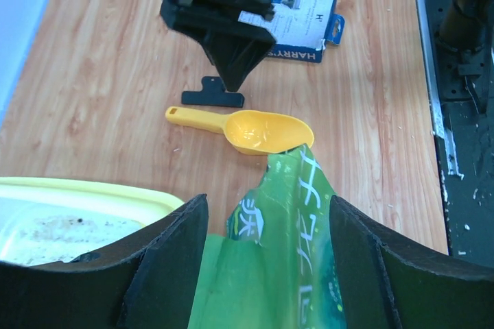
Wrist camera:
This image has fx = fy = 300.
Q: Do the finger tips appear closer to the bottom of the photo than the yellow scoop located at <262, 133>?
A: Yep.
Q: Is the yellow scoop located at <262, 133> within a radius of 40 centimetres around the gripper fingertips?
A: Yep.
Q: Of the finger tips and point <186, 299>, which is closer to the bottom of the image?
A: Point <186, 299>.
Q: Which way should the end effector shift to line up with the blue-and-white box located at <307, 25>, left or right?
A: Right.
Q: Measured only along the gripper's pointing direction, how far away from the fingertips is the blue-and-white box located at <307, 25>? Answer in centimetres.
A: ~35.9 centimetres.
